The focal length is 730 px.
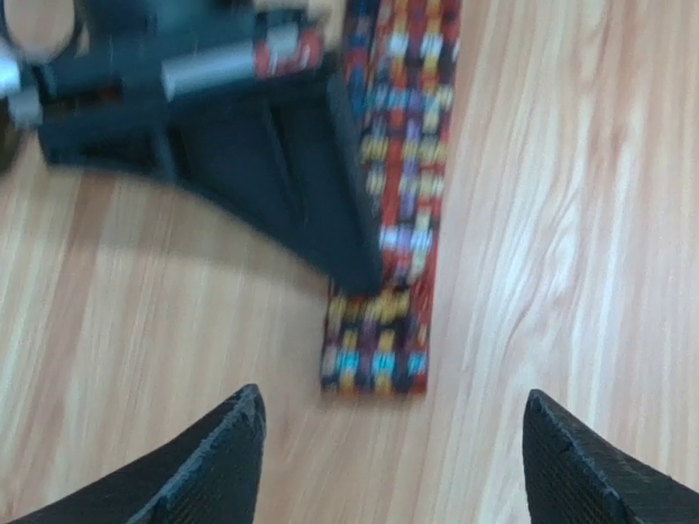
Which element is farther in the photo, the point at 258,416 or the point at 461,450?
the point at 461,450

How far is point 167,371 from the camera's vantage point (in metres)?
0.286

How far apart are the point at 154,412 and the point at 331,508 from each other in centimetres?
7.8

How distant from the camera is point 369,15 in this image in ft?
1.019

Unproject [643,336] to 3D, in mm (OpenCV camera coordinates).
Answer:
(116, 29, 279)

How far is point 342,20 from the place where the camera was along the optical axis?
1.051 ft

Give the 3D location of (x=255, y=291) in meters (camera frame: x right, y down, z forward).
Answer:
(-0.037, 0.012, 0.293)

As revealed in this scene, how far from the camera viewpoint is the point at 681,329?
0.279 metres

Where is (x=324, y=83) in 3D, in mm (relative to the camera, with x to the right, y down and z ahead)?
(-7, -55, 232)

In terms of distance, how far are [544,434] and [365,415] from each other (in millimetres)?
160

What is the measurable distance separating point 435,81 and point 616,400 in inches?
5.79

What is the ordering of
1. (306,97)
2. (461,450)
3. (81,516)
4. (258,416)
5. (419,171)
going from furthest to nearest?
(419,171) → (461,450) → (306,97) → (258,416) → (81,516)

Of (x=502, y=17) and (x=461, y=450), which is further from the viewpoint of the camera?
(x=502, y=17)

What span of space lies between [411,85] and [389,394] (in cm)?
12.5

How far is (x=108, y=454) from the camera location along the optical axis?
0.279 metres

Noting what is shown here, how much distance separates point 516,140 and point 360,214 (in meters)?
0.084

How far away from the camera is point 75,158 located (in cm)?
24.8

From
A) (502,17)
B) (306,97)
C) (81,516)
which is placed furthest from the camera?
(502,17)

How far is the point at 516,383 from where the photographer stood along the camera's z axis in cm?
27.7

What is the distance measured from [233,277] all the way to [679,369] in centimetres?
17.9

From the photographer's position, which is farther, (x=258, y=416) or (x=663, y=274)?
(x=663, y=274)

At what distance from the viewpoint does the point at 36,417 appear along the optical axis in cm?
28.5

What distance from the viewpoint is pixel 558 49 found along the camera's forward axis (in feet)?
1.026
